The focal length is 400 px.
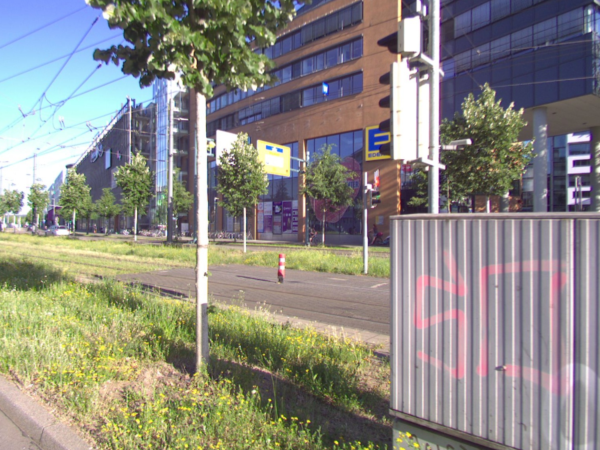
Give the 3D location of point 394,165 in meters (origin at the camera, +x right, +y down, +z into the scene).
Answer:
(8.08, -5.01, 35.13)

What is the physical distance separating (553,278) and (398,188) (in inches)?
924

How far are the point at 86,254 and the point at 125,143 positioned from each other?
5476 cm

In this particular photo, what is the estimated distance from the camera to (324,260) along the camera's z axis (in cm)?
1468

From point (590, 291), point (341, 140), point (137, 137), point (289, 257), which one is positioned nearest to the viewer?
point (590, 291)

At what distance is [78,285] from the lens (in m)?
9.48

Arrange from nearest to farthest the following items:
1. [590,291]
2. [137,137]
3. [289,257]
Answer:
[590,291] → [289,257] → [137,137]

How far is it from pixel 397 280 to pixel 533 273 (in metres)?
4.26

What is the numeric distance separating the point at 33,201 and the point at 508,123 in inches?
1758

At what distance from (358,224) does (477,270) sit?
93.8 ft

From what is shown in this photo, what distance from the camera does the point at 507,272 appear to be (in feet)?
43.1

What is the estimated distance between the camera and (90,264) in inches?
649

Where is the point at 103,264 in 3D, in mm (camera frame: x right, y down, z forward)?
(-8615, 1681, 16810)

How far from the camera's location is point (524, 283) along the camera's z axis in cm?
1178

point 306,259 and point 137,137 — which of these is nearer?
point 306,259

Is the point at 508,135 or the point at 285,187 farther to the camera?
the point at 285,187

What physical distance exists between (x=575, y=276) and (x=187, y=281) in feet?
38.0

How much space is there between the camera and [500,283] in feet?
39.6

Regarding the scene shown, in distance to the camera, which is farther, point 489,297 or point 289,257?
point 289,257

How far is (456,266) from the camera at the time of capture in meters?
15.2

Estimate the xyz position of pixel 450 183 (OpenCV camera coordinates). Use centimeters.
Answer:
(944, -258, 2621)

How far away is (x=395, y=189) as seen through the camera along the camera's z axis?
35125mm

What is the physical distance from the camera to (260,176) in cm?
1991
